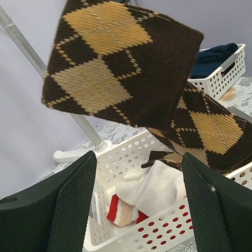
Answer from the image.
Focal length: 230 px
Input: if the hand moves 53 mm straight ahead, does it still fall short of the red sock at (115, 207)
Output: yes
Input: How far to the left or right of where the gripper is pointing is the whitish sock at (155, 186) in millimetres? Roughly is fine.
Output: 22 mm to the right.
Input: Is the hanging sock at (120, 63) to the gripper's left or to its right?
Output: Easy: left.
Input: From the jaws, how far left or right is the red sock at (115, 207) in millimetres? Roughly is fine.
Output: Roughly 49 mm to the left for the red sock at (115, 207).
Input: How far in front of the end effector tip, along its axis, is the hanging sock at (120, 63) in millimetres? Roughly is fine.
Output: Estimated 43 mm.
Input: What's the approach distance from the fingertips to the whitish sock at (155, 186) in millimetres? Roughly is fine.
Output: Estimated 86 mm.
